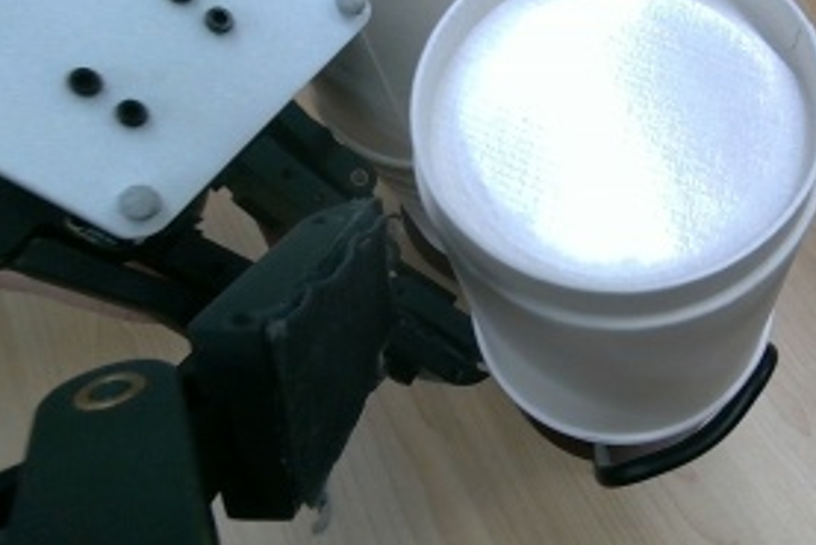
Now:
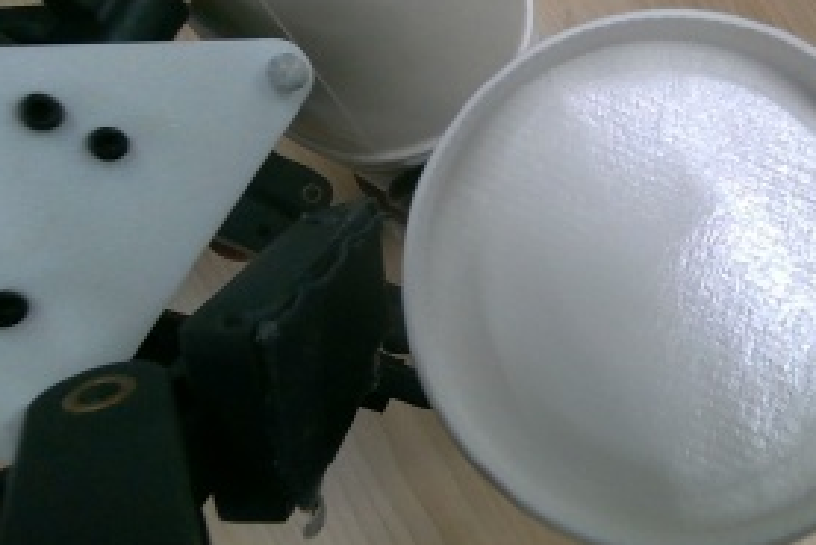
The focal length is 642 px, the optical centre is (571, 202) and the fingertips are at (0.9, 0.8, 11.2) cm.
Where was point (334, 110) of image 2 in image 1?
[383, 95]
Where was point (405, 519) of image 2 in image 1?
out of view
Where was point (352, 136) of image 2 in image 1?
[397, 133]
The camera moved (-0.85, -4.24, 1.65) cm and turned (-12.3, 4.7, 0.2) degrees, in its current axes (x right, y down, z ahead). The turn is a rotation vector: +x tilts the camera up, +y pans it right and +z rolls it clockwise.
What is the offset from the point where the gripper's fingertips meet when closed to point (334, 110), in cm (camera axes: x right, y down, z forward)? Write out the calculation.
Match in image 1: (383, 95)
Lens distortion: small
Corrected for the turn = (383, 95) rotated by (12.3, -4.7, -0.2) degrees = (309, -59)
Parallax in y = -59 − 110 = -169 px
Pixels from centre = -59 − 202 = -261 px
Depth = (focal length × move down − pixels from centre × move ahead) ÷ parallax = (642 × (-4.24) − (-261) × 1.65) ÷ (-169) = (-2722.08 − (-430.65)) ÷ (-169) = -2291.43 ÷ (-169) = 13.6 cm
Right of the camera = (x − centre x) × depth ÷ focal length = (334 − 571) × 13.6 ÷ 642 = -5.0 cm
Down from the camera = (y − centre y) × depth ÷ focal length = (110 − 202) × 13.6 ÷ 642 = -1.9 cm
From the fingertips = (right, down, depth) − fingertips = (-5.0, -1.9, 13.6) − (0.9, 0.8, 11.2) = (-5.9, -2.7, 2.4) cm
Between the fingers? no
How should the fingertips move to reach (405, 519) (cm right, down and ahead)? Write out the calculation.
Match in image 1: out of view, so can't triangulate
Depth by eye ≈ 29.6 cm
Right of the camera ≈ -7.7 cm
Down from the camera ≈ 14.8 cm
From the fingertips = (right, down, depth) − fingertips = (-7.7, 14.8, 29.6) − (0.9, 0.8, 11.2) = (-8.6, 14.0, 18.4) cm
Between the fingers? no
